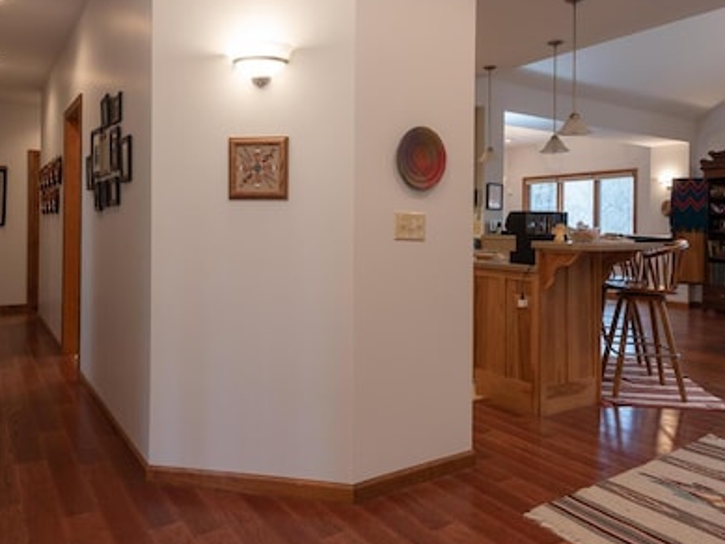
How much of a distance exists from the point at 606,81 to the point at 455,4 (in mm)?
5353

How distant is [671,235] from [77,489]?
864 cm

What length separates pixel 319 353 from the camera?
2.47 meters

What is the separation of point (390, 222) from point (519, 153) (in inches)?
396

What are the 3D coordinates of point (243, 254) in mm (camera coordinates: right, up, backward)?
(-505, 81, -2507)

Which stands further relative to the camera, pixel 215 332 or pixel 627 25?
pixel 627 25

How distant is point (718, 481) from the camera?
2665 millimetres

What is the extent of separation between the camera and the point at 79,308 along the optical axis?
14.7ft

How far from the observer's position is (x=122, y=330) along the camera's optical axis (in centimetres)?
314

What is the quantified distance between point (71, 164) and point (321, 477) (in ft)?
11.7

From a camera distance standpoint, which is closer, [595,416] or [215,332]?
[215,332]

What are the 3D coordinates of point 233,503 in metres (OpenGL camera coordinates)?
(-0.52, -0.92, -2.46)

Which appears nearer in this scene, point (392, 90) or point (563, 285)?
point (392, 90)

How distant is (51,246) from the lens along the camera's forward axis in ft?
18.2

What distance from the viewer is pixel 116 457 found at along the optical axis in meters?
2.92

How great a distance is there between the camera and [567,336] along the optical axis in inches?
144

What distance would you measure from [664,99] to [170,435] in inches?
314

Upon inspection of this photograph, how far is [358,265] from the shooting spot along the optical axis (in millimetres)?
2406

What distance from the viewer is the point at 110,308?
3352 mm

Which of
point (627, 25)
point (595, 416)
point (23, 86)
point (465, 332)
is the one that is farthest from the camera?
point (23, 86)

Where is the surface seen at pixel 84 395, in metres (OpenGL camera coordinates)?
(-1.79, -0.79, -3.89)

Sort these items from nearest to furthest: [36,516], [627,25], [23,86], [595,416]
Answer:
[36,516], [595,416], [627,25], [23,86]

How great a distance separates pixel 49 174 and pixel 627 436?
522 centimetres
